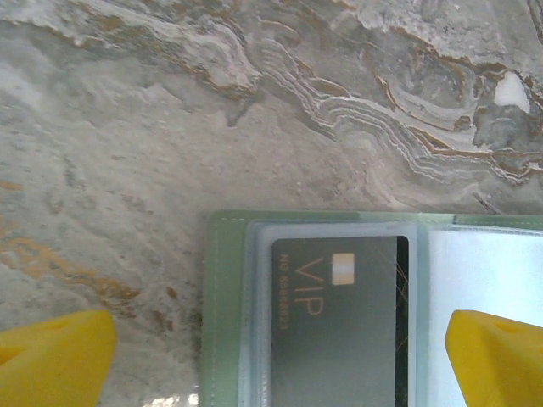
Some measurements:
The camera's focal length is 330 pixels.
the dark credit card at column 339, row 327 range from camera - 12cm
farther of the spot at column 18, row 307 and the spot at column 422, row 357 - the spot at column 422, row 357
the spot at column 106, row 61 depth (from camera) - 11cm
